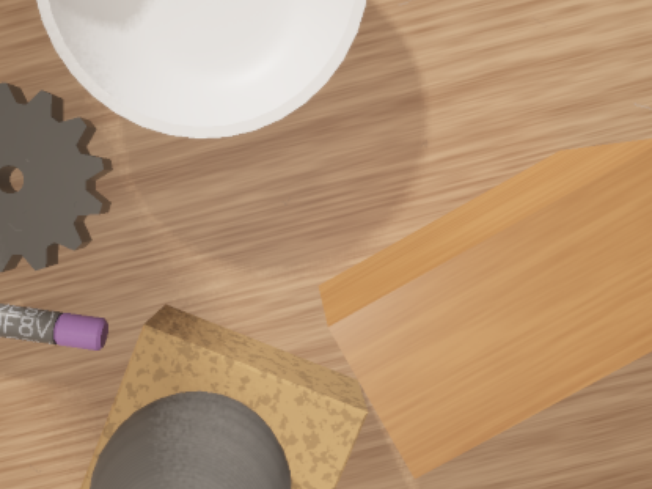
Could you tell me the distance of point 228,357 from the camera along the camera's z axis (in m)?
0.165

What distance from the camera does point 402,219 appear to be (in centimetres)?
19.3

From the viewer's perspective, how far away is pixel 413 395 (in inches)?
5.48

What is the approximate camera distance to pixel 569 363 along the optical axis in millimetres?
140

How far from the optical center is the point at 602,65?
0.192m

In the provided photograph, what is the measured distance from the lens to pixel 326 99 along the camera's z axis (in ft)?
0.619

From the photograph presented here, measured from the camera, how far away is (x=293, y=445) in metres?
0.167

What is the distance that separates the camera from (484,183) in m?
0.193
